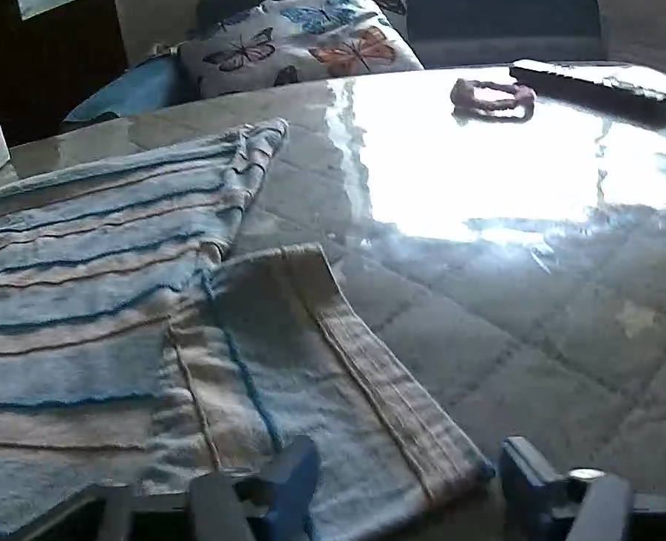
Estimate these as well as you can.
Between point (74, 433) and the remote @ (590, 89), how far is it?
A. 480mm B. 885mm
A. 480mm
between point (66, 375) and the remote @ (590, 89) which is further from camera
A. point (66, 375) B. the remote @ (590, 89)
B. the remote @ (590, 89)
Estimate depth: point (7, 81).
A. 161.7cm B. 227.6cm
B. 227.6cm
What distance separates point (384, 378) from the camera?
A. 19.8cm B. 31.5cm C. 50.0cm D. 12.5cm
A. 19.8cm
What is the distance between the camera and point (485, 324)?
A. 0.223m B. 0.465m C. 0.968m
A. 0.223m
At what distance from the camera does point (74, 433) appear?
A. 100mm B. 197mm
B. 197mm
